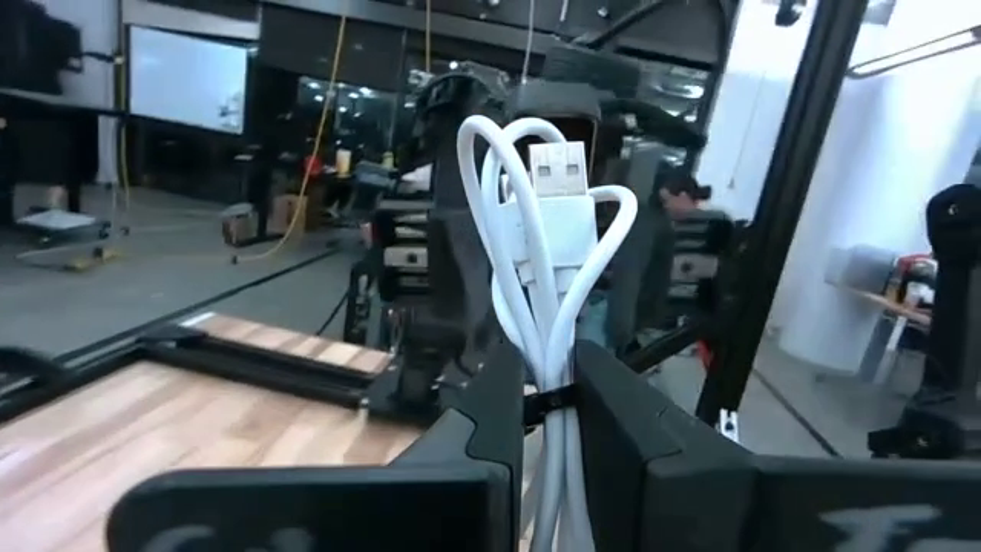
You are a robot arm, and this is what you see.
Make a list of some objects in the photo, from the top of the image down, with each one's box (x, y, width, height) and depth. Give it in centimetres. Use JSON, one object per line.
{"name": "cardboard box", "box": [268, 195, 39, 43], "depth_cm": 441.8}
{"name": "cardboard box", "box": [222, 204, 36, 41], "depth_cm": 410.3}

